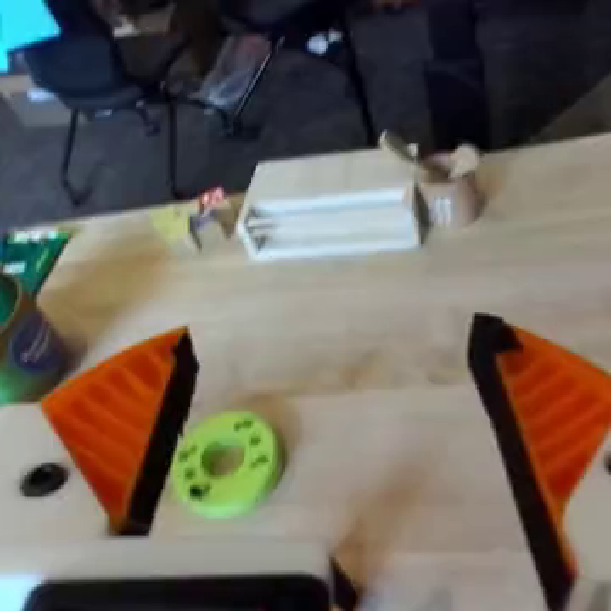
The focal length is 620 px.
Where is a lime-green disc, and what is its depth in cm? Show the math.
Position in the image: (228, 460)
Edge pixels: (186, 505), (267, 425)
Span in pixels = √((267 − 186)² + (505 − 425)²) = 114 px
Actual span ≈ 8.6 cm
Depth = focal length × actual span / span in pixels = 620 × 8.6 / 114 = 46.8 cm
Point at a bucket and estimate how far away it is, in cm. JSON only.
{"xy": [16, 365], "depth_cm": 57.7}
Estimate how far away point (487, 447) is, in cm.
46.8
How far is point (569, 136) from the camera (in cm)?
195.7
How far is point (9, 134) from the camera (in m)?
3.158
